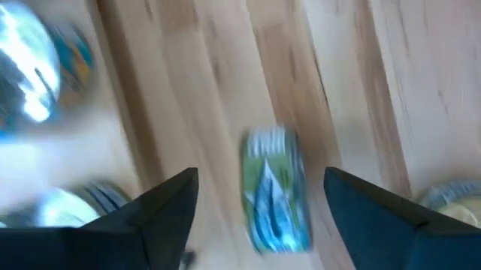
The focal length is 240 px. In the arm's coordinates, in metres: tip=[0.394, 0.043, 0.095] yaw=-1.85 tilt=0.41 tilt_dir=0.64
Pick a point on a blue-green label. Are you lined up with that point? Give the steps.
Blue-green label: pixel (274, 202)
Spot straight below the gripper: (294, 148)
Error right in the picture ≈ -0.005 m
Error up in the picture ≈ -0.027 m
Picture right, in the arm's axes = (cos(yaw), sin(yaw)) = (cos(-1.85), sin(-1.85)) = (-0.276, -0.961)
Picture up, in the arm's axes = (-sin(yaw), cos(yaw)) = (0.961, -0.276)
Move = error right × picture right + error up × picture up = -0.005 × (-0.276, -0.961) + (-0.027) × (0.961, -0.276) = (-0.025, 0.012) m
Goal = tip + move = (0.394, 0.043) + (-0.025, 0.012) = (0.369, 0.055) m
Distance to move = √((-0.025)² + 0.012²) = 0.028 m
Lined up (within 0.02 m)? 0.028 ≥ 0.02, so no
